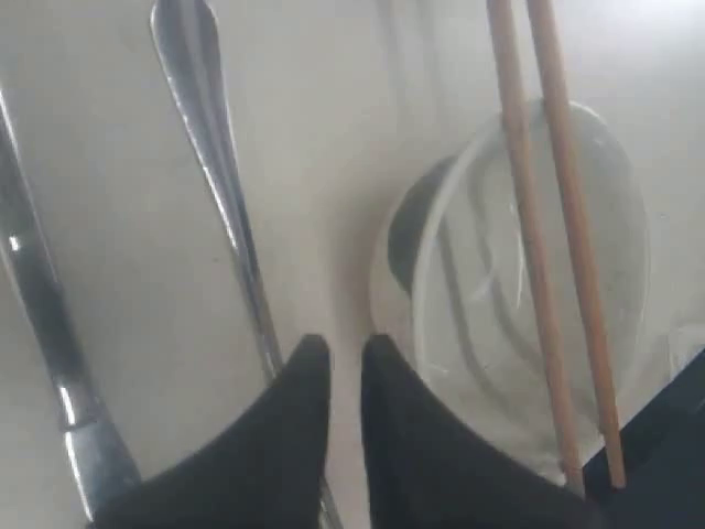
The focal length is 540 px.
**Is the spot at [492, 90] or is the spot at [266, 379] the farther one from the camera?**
The spot at [492, 90].

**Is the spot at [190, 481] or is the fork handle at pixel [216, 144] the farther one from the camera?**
The fork handle at pixel [216, 144].

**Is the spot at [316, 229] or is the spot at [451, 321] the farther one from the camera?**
The spot at [451, 321].

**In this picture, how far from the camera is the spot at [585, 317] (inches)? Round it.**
About 8 inches.

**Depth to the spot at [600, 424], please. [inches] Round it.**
About 8 inches.

